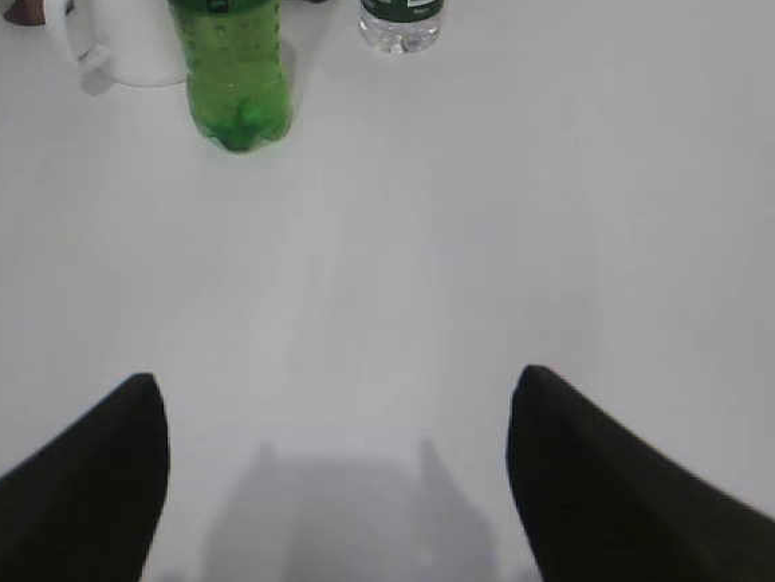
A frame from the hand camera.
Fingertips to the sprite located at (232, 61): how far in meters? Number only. 0.245
